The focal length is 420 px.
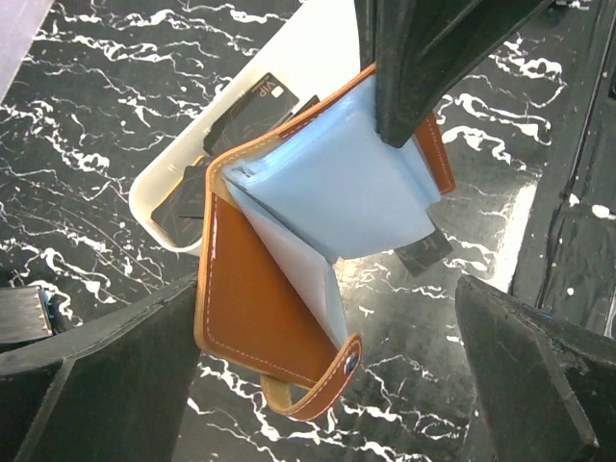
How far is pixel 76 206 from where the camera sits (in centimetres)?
54.1

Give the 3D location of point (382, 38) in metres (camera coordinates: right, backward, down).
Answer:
(0.025, -0.135, -0.063)

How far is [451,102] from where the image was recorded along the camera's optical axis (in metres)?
0.47

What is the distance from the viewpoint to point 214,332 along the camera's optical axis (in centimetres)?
13.1

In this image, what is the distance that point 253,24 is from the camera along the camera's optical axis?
0.55m

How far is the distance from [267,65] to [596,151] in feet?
1.21

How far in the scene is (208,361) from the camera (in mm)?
462

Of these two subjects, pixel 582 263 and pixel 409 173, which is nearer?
pixel 409 173

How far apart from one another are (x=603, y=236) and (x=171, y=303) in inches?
17.61

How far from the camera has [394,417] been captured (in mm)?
410

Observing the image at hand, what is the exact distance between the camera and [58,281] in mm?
523

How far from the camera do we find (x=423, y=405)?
406mm

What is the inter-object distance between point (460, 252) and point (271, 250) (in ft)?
1.04

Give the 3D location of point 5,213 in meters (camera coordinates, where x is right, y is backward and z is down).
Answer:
(-0.391, -0.561, -0.023)

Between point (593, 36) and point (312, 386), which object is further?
point (593, 36)

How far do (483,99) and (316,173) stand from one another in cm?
38.0

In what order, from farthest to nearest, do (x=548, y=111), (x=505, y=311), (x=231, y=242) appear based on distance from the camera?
(x=548, y=111)
(x=231, y=242)
(x=505, y=311)

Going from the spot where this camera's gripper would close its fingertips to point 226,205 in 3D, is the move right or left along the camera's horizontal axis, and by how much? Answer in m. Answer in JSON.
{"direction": "left", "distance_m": 0.038}

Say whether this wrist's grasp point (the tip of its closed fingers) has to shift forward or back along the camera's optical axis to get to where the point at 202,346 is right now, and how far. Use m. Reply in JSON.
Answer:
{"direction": "back", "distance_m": 0.021}

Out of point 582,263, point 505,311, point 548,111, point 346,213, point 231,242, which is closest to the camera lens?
point 505,311

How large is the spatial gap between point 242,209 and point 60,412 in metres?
0.10

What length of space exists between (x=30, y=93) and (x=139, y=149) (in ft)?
0.65

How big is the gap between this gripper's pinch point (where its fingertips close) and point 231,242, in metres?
0.04

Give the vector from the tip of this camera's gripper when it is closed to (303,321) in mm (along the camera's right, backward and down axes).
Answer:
(-10, -25, 19)

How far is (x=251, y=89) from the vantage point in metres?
0.46

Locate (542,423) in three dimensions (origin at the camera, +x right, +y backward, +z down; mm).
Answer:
(50, -84, 41)

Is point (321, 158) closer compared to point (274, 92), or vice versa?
point (321, 158)
